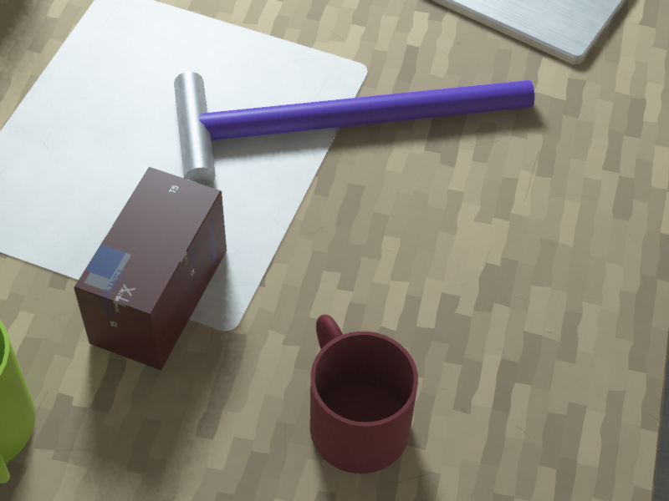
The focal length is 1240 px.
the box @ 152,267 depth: 36.1 inches
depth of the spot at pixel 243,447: 36.5 inches
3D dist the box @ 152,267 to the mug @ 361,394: 7.4 inches
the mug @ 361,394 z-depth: 37.4 inches
